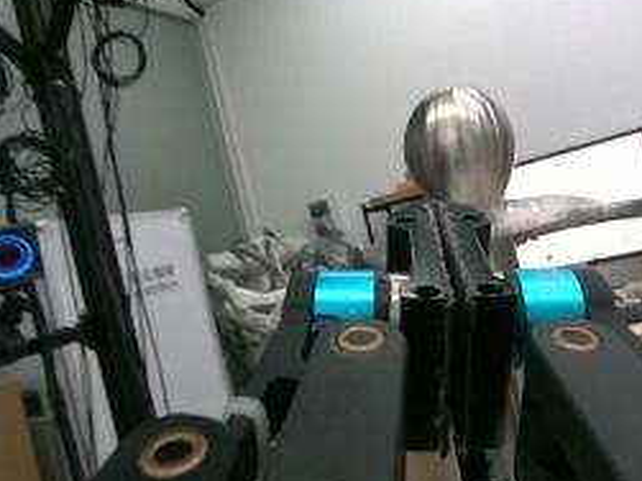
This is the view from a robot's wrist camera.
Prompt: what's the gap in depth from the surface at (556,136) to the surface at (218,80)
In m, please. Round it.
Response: 1.2 m

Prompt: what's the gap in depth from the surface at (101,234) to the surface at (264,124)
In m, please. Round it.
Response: 2.3 m

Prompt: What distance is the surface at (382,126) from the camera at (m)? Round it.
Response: 3.4 m

